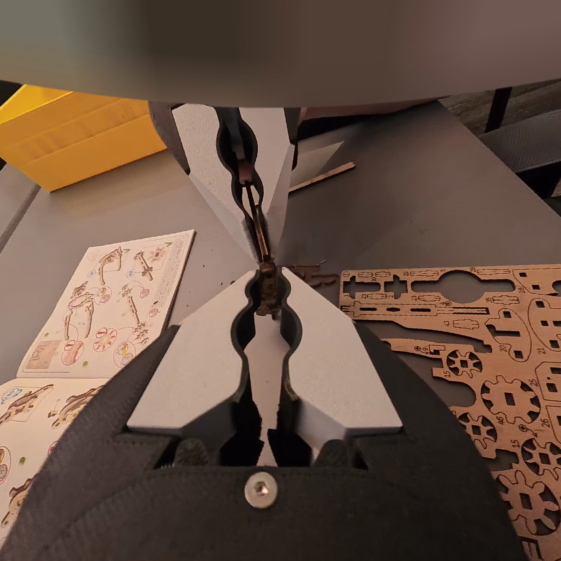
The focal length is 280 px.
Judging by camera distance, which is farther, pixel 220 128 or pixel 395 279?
pixel 395 279

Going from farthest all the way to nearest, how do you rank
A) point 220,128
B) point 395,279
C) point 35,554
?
point 395,279
point 220,128
point 35,554

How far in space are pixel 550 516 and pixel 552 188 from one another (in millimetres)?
471

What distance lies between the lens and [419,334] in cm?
17.4

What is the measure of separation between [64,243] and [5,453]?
0.825 feet

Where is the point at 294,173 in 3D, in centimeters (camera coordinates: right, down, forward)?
(1.3, -11.2, 30.3)

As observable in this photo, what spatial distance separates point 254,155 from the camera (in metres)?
0.164

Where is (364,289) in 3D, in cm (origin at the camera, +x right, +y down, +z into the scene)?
(5.9, 0.7, 20.2)

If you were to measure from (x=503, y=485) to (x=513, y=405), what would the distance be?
0.037 meters

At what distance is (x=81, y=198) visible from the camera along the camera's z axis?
1.347 feet

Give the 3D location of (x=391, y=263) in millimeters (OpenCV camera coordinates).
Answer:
(80, -12, 208)

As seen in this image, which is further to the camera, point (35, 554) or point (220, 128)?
point (220, 128)

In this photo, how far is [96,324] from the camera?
0.249m

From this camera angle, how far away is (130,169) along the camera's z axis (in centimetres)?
41.9

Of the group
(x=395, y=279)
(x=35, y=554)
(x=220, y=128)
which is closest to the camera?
(x=35, y=554)

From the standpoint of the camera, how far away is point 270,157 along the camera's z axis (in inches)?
6.30

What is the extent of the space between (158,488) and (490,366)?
0.169m

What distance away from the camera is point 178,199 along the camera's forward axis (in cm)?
33.4

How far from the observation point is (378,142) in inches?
11.62

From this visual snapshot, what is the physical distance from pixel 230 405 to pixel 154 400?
0.019 metres

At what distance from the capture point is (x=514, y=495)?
0.396 ft
